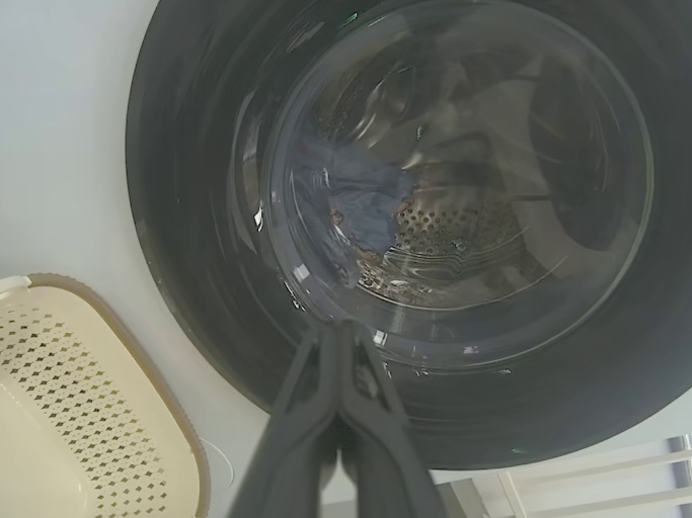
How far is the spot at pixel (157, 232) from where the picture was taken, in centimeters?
40.4 cm

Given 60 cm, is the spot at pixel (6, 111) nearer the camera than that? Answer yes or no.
yes

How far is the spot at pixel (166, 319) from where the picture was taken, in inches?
19.0 in

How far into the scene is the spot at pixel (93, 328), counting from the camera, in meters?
0.475 m

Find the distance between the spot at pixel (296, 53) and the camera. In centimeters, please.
36.2 cm

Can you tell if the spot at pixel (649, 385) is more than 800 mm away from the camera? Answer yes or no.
no

